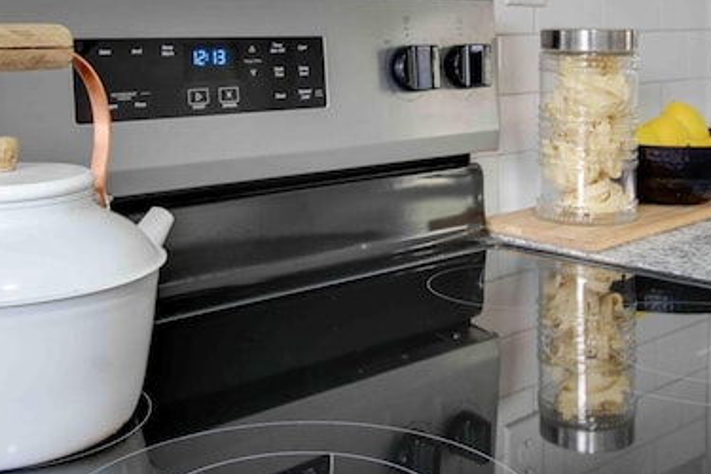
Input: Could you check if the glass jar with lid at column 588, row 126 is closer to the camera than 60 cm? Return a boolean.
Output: false
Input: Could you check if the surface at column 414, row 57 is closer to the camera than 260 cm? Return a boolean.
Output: true
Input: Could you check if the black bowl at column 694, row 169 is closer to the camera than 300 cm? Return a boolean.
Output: true
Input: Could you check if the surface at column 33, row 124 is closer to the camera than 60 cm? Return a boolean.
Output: false
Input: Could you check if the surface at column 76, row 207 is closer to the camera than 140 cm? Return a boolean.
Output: true
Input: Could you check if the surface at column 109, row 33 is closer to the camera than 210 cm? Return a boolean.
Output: true
